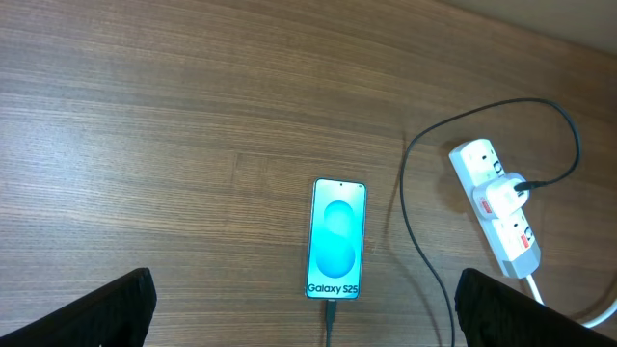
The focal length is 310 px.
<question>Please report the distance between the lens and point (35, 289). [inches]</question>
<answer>Approximately 12.2 inches</answer>
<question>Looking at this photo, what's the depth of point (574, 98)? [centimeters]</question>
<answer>Approximately 54.7 centimeters</answer>
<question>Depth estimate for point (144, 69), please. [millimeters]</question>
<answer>Approximately 363 millimeters</answer>
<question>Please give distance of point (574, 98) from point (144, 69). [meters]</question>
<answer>Approximately 0.687 meters</answer>
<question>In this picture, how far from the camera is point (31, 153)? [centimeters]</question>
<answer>Approximately 32.4 centimeters</answer>
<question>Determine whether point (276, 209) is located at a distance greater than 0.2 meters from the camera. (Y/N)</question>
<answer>Y</answer>
